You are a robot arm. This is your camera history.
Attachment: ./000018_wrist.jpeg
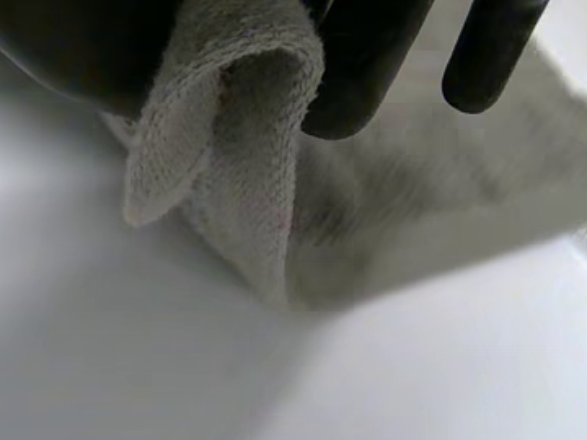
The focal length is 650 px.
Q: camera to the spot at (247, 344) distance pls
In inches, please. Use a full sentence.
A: From where the picture was taken, the spot at (247, 344) is about 6.7in away.
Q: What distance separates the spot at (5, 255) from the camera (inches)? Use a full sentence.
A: The distance from the camera to the spot at (5, 255) is 5.9in.
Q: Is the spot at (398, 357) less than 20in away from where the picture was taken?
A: yes
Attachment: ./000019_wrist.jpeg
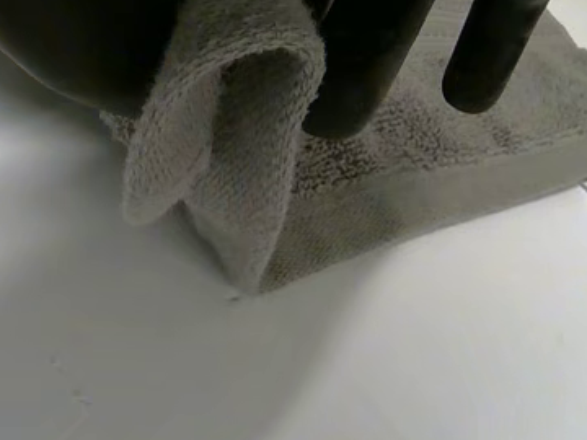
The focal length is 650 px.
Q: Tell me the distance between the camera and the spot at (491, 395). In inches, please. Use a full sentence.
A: Seen from the camera, the spot at (491, 395) lies at a depth of 7.1in.
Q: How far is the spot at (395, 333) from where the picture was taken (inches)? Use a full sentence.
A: From the viewpoint of this photo, the spot at (395, 333) is 6.9in away.
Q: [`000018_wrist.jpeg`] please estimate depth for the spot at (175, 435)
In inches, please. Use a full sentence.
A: The estimated depth of the spot at (175, 435) from the camera is 5.8in.
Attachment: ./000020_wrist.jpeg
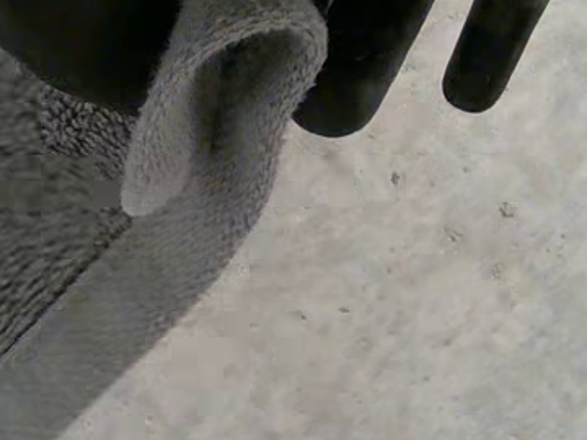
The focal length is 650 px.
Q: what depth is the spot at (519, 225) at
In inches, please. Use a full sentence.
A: Looking through the camera, the spot at (519, 225) is about 23.5in away.
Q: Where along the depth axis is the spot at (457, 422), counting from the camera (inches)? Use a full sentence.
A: The spot at (457, 422) sits 23.1in from the camera.
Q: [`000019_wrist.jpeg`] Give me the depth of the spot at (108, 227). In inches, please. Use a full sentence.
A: From where the picture was taken, the spot at (108, 227) is about 5.9in away.
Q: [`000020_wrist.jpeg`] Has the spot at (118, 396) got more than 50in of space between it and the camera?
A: no
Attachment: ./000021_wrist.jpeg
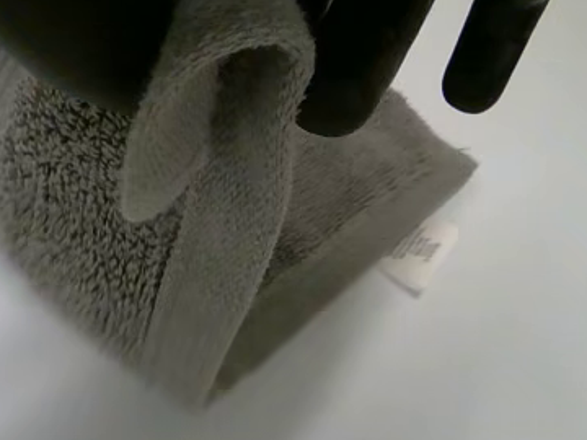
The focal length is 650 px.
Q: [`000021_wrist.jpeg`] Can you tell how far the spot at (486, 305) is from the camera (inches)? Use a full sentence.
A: Seen from the camera, the spot at (486, 305) lies at a depth of 11.7in.
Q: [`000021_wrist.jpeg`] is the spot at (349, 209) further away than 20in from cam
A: no
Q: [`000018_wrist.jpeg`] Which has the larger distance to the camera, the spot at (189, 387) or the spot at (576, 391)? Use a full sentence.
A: Between the spot at (189, 387) and the spot at (576, 391), the more distant from the lens is the spot at (576, 391).
